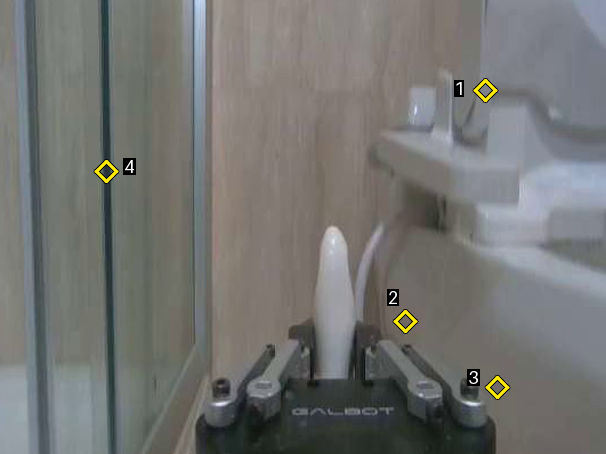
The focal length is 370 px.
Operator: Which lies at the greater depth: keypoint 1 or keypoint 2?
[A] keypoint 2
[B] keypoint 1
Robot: A
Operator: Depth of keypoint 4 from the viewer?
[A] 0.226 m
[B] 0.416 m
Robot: B
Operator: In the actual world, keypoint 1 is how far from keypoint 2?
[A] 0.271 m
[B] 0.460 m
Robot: A
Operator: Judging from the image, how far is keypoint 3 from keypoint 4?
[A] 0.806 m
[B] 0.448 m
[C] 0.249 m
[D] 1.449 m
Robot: B
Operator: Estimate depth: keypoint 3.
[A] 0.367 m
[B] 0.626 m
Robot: A
